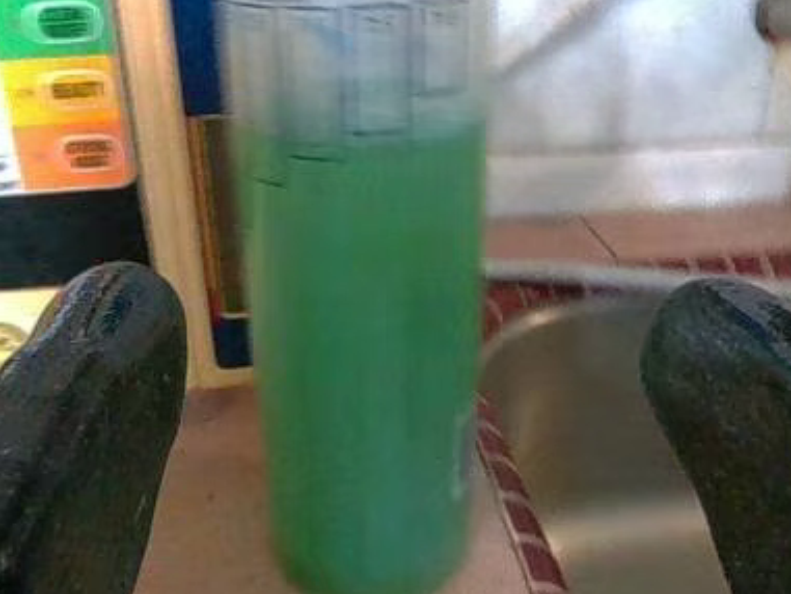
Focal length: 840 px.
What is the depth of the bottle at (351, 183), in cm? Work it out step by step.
Physical size ≈ 5.5 cm
Edge pixels: (239, 183), (482, 183)
Apparent size = 482 - 239 = 243 px
Distance from the camera = focal length · physical size / apparent size = 840 · 5.5 / 243 = 19.0 cm
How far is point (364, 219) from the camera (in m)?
0.180
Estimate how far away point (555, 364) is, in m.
0.399
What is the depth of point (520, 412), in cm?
38.6
